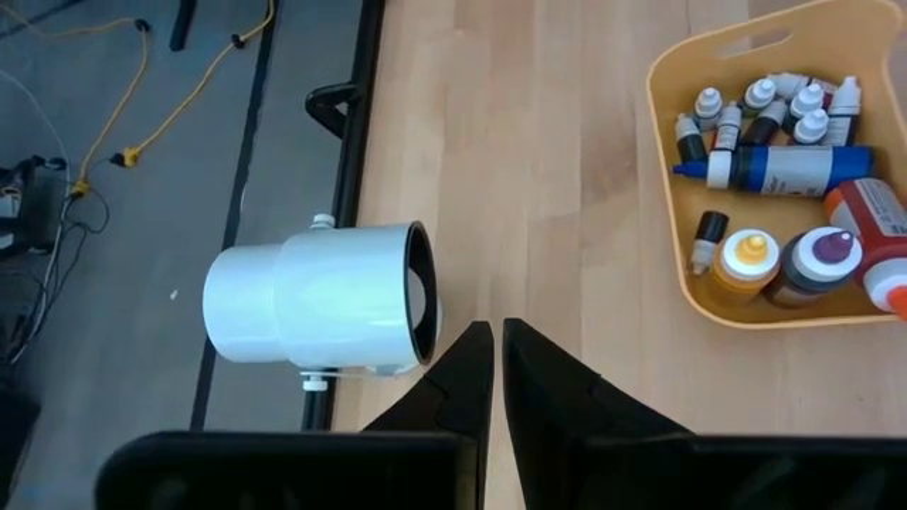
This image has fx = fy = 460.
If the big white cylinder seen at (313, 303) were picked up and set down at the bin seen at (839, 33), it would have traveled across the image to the right.
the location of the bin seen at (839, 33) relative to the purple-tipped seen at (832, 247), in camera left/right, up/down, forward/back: 0.059 m to the right, 0.144 m up and 0.066 m forward
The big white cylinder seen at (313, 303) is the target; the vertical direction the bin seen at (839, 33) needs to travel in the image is down.
